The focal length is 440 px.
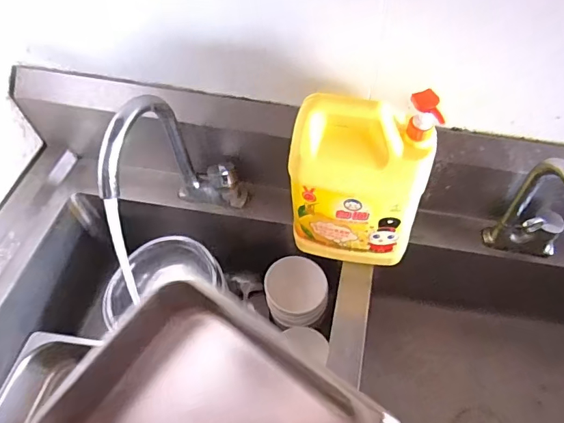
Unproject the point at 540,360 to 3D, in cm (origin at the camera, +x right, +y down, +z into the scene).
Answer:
(51.4, 29.6, 82.0)

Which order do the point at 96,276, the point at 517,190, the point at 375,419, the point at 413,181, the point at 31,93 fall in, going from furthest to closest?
the point at 96,276 > the point at 31,93 > the point at 517,190 > the point at 413,181 > the point at 375,419

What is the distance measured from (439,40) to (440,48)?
0.040 ft

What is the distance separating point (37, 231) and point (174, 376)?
1.287ft

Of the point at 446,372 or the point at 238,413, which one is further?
the point at 446,372

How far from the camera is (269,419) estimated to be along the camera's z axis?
0.556 m

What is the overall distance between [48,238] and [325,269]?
47.0 cm

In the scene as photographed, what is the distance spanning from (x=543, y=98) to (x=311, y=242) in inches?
16.34

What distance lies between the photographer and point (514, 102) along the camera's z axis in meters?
0.618

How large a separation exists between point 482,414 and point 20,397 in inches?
30.62

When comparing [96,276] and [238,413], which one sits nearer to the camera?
[238,413]

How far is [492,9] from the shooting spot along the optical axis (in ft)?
1.735

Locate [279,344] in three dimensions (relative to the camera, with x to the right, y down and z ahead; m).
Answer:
(0.000, 0.138, 0.473)

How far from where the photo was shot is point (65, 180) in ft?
2.892

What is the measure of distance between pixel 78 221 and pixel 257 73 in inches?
17.38

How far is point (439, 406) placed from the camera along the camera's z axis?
802 millimetres

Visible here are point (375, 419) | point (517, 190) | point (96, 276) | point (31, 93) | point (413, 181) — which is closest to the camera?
point (375, 419)

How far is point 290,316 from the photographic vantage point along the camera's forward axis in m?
0.809

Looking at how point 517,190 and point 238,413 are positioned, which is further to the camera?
point 517,190

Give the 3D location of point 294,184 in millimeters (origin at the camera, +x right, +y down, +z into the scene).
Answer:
(21, -38, 609)

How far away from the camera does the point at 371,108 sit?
1.739 feet

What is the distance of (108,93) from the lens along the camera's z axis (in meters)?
0.776

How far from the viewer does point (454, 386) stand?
2.691 ft
